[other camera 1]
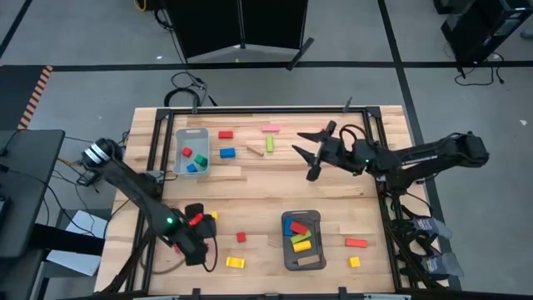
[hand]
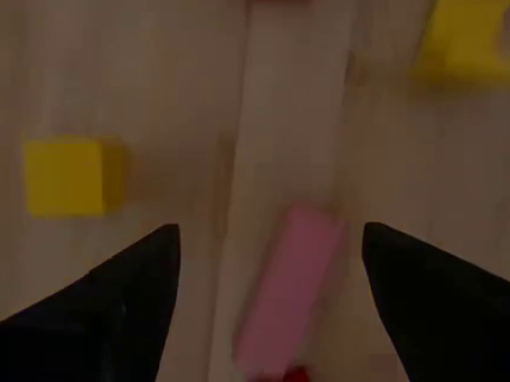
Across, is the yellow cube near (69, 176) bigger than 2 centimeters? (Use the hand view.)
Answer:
yes
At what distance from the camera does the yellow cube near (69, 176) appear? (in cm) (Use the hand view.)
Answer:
15.3
